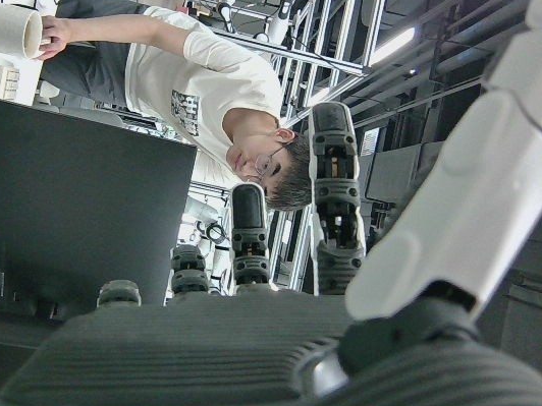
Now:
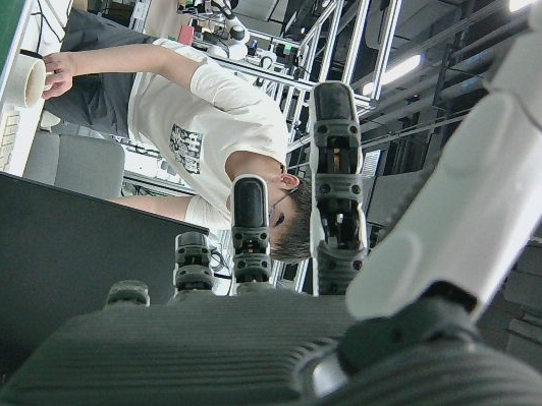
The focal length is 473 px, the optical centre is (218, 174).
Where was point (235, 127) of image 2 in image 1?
[229, 86]
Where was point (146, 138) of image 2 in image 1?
[145, 105]
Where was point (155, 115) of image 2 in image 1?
[153, 82]
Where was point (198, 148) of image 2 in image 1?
[195, 110]
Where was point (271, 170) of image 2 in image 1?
[266, 125]
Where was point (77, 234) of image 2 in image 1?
[77, 154]
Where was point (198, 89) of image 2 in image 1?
[191, 53]
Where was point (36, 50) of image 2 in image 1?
[32, 6]
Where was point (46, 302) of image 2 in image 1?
[51, 222]
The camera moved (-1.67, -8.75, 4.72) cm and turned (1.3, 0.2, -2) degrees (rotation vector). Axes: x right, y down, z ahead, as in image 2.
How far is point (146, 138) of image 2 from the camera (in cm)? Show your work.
Match in image 1: (145, 105)
Lens distortion: small
Corrected for the turn = (145, 105) rotated by (-1.3, -0.2, 2) degrees = (146, 113)
Disparity in y = 113 - 138 = -25 px
Pixels from centre = 113 - 174 = -61 px
Depth = (focal length * move down - pixels from centre * move ahead) / disparity = (473 * (-8.75) - (-61) * 4.72) / (-25) = (-4138.75 - (-287.92)) / (-25) = -3850.83 / (-25) = 154.0 cm
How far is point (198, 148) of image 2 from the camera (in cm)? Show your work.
Match in image 1: (195, 110)
Lens distortion: small
Corrected for the turn = (195, 110) rotated by (-1.3, -0.2, 2) degrees = (195, 120)
Disparity in y = 120 - 148 = -28 px
Pixels from centre = 120 - 174 = -54 px
Depth = (focal length * move down - pixels from centre * move ahead) / disparity = (473 * (-8.75) - (-54) * 4.72) / (-28) = (-4138.75 - (-254.88)) / (-28) = -3883.87 / (-28) = 138.7 cm
